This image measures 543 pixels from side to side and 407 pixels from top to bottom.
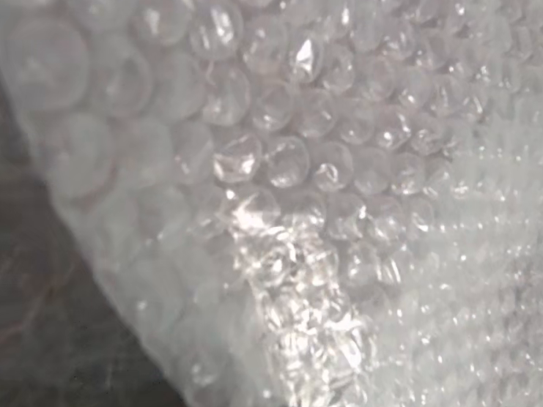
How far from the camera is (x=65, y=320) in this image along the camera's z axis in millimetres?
71

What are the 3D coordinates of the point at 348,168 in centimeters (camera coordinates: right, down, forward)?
(1.4, -0.6, 9.2)

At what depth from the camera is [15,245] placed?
0.064m

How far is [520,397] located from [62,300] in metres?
0.162

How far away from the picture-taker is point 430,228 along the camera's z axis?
11.5 centimetres

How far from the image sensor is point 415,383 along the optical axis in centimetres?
12.5

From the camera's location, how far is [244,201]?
8.1cm

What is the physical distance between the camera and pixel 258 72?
0.245 feet

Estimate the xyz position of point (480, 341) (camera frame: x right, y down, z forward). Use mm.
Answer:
(60, 36, 146)

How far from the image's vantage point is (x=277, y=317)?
0.092 m

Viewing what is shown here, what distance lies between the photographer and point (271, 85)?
0.077 m

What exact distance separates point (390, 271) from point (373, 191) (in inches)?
0.76

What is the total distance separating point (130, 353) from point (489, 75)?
101 millimetres

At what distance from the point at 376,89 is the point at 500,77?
0.166 ft

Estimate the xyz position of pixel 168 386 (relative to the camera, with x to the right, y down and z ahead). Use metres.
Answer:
(-0.017, 0.028, 0.085)

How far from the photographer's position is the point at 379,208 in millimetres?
101
